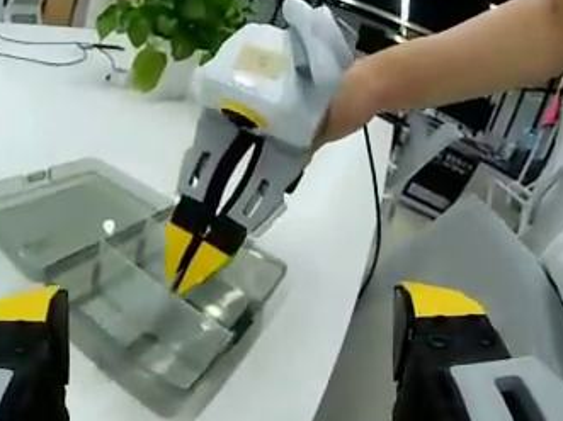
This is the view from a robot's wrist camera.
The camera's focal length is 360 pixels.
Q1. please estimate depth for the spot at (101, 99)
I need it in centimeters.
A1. 56.4 cm

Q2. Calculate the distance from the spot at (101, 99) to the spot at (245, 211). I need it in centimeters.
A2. 48.6 cm

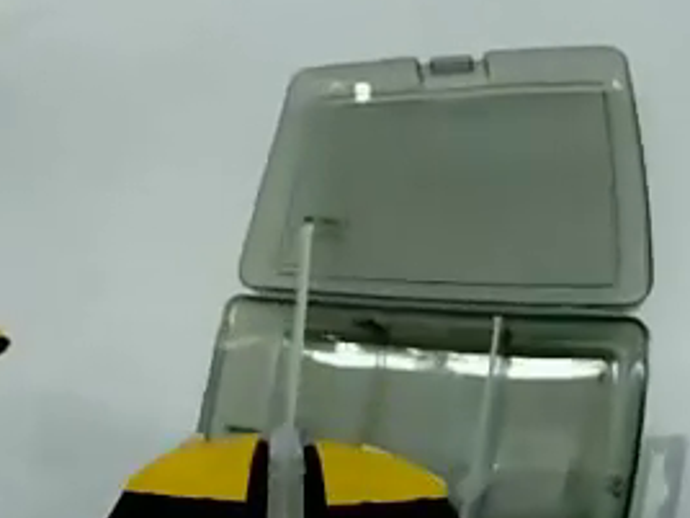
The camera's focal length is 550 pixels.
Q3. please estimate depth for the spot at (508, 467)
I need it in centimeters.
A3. 19.9 cm

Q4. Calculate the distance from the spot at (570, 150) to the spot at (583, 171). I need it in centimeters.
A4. 1.1 cm

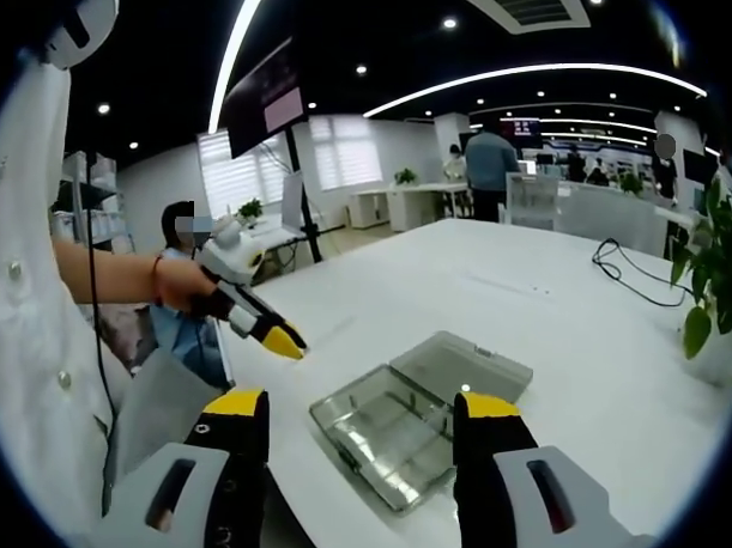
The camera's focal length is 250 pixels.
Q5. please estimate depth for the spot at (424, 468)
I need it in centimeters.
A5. 19.9 cm

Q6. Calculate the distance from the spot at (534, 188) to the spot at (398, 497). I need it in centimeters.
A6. 203.4 cm

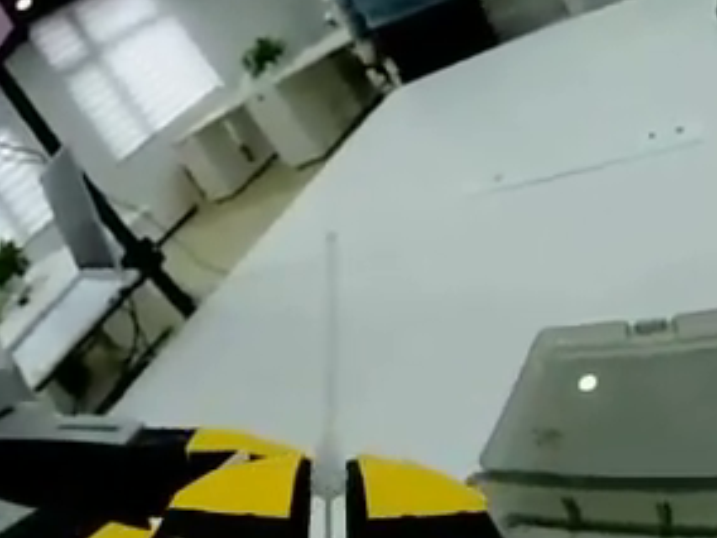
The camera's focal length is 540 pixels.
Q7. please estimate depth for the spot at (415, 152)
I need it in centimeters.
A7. 85.1 cm

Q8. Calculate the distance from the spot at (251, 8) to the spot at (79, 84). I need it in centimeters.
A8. 230.9 cm

